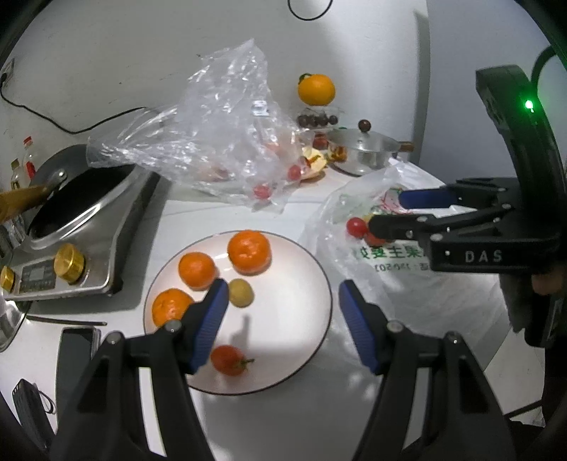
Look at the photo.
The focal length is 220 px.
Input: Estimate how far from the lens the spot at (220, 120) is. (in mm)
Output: 277 mm.
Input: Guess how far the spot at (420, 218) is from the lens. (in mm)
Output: 118 mm.
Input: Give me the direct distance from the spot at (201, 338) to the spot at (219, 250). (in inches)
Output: 6.9 in.
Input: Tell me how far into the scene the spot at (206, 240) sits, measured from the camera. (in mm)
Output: 240 mm.
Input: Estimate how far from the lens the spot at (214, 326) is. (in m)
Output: 0.088 m.
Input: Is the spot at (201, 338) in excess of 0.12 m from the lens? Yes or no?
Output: No.
